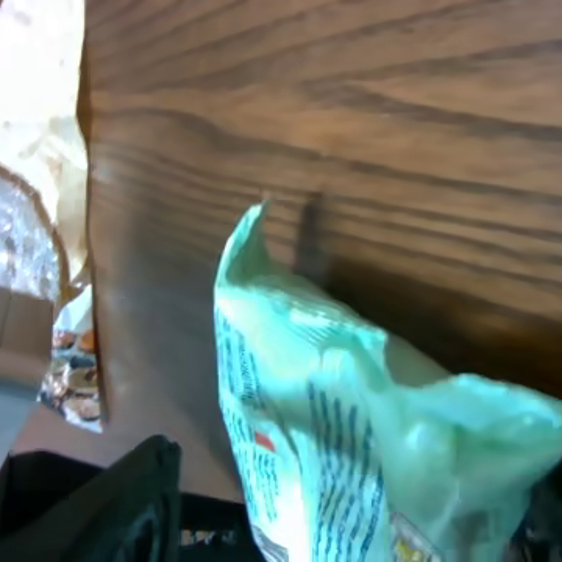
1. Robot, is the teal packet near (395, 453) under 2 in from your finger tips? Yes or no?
Yes
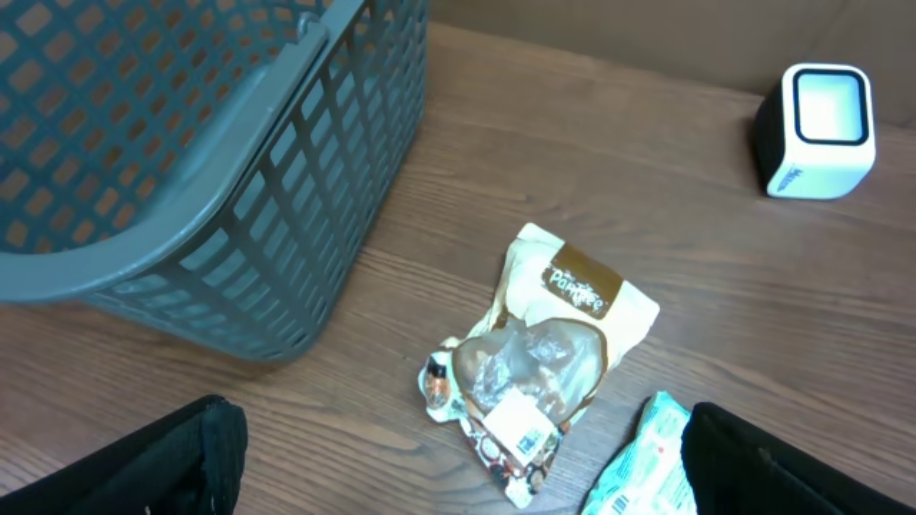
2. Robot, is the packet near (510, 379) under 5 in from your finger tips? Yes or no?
No
